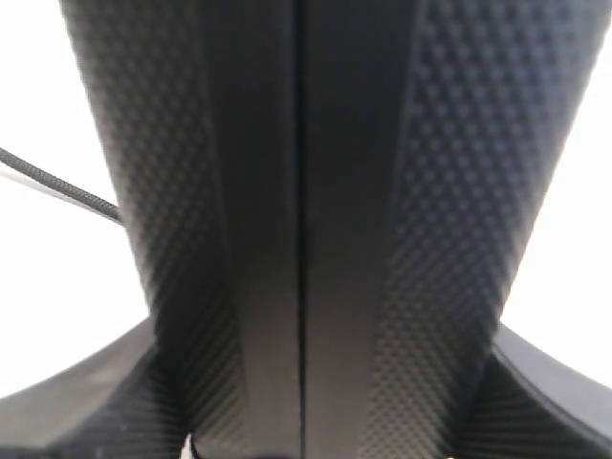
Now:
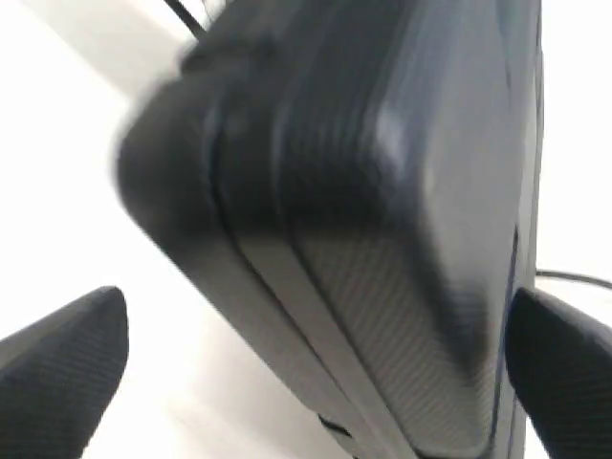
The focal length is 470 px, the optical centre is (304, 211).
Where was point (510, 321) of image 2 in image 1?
on the gripper
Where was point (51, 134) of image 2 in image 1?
out of view
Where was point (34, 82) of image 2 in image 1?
out of view
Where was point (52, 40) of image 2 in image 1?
out of view
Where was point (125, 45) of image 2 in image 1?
out of view
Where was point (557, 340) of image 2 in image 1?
on the gripper
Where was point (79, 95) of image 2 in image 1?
out of view
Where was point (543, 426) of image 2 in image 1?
on the gripper
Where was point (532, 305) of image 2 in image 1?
on the gripper
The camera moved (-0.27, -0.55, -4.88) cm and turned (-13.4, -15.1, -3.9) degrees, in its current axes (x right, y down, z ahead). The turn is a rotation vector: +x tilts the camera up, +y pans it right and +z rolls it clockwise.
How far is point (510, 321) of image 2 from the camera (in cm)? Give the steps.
In image 1: it moves with the camera, so can't triangulate
Depth by eye ≈ 10.8 cm
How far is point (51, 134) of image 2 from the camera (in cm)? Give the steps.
In image 1: out of view, so can't triangulate
Depth by eye ≈ 27.8 cm
